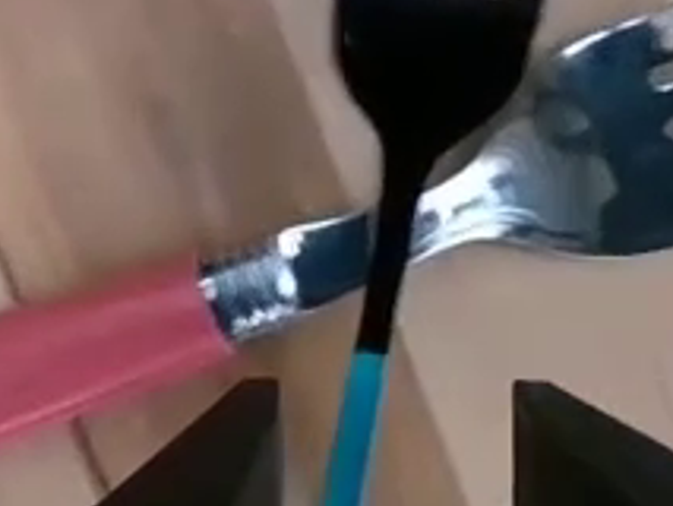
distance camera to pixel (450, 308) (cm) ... 12.5
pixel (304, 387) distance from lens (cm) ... 12.7
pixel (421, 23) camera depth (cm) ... 11.8
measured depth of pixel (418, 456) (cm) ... 12.7
